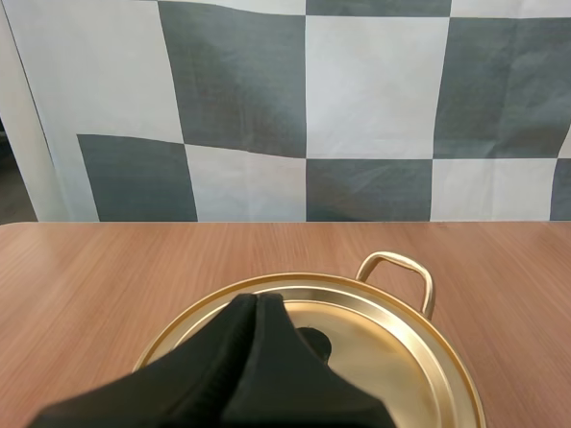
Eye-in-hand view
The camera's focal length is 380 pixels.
**What's the range from the camera to the surface at (507, 51) (inches)? No need to be exact. Reply in plain English.**
Approximately 16 inches.

**More than 8 inches between the camera and the surface at (553, 133)? Answer yes or no.**
Yes.

**Which is farther away in this picture, the surface at (8, 85) or the surface at (424, 347)? Reply in plain English.**
Farther: the surface at (8, 85)

**Camera distance of the surface at (176, 250) (inches)? No need to be exact. Reply in plain English.**
Estimated at 16 inches.

